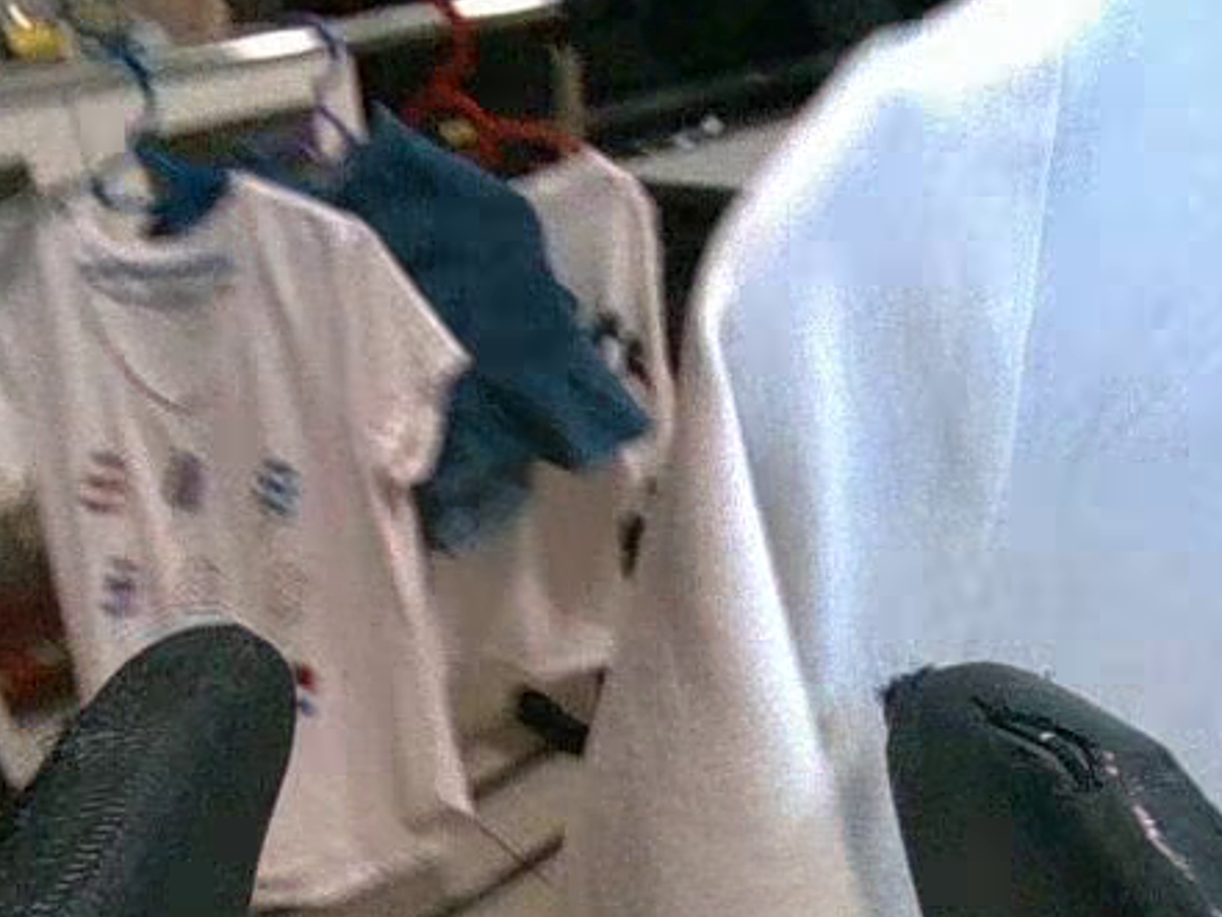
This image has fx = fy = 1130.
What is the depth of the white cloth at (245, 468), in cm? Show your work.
True span ≈ 58.7 cm
Edge pixels: (116, 219), (434, 831)
Apparent span = sqrt((434 - 116)^2 + (831 - 219)^2) = 690 px
Distance = focal length * true span / apparent span = 1130 * 58.7 / 690 = 96.1 cm
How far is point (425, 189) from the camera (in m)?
0.915
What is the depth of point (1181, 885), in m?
0.068
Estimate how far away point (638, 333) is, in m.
1.033
